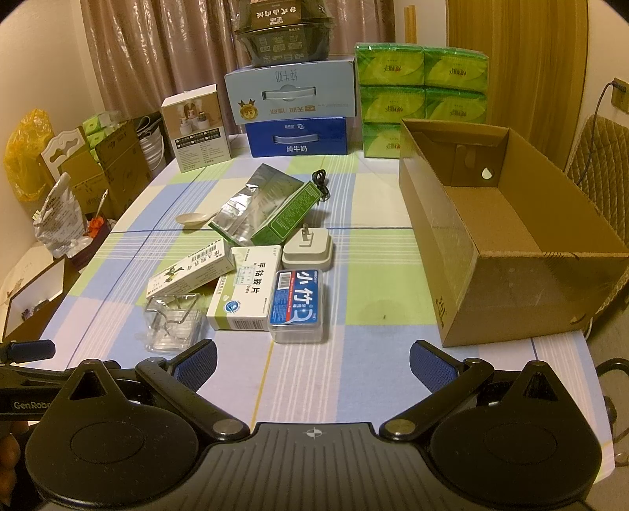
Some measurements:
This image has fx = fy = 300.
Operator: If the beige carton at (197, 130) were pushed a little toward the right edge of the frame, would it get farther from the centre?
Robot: no
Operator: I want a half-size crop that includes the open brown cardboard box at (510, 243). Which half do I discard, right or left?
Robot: left
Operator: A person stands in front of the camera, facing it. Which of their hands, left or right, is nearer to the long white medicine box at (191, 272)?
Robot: right
